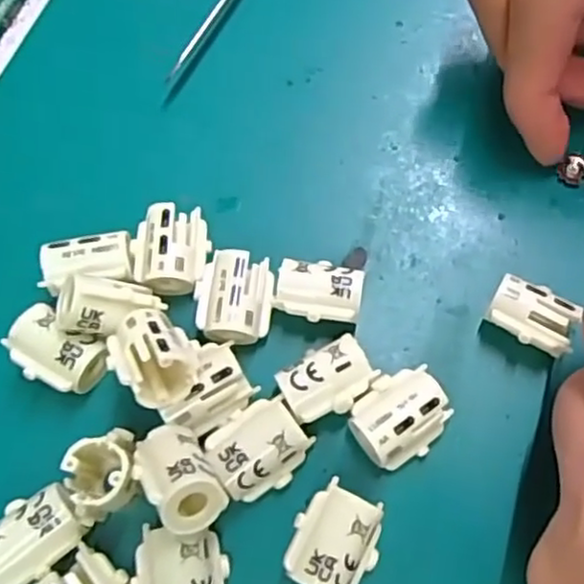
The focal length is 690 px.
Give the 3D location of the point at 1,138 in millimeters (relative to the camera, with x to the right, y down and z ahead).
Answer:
(-87, -46, 210)

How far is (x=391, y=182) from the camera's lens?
7.90 inches

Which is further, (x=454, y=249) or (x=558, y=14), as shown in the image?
(x=454, y=249)

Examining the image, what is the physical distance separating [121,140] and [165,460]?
10.1 cm

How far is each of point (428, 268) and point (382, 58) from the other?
2.95 inches

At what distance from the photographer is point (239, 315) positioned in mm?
173

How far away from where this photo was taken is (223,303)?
0.571ft

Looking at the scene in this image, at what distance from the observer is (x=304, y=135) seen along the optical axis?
8.19 inches

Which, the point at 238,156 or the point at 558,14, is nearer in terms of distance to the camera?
the point at 558,14

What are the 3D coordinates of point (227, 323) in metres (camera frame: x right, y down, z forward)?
(-0.016, 0.008, 0.172)

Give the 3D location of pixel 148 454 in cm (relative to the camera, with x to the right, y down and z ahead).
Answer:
(-3.2, 3.6, 15.7)

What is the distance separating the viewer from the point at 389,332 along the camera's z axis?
0.605 feet

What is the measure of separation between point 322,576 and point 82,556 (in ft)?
0.171

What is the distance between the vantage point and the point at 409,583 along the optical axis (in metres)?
0.161

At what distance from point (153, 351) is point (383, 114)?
0.104m

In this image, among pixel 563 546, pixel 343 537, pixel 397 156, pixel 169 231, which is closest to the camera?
pixel 563 546

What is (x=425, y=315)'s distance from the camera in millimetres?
186

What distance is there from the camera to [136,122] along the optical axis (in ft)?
0.690

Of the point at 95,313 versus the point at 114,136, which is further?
the point at 114,136

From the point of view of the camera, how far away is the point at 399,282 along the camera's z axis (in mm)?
189

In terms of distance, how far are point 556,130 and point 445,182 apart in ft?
0.111

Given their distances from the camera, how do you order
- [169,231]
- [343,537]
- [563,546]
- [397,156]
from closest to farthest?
[563,546], [343,537], [169,231], [397,156]
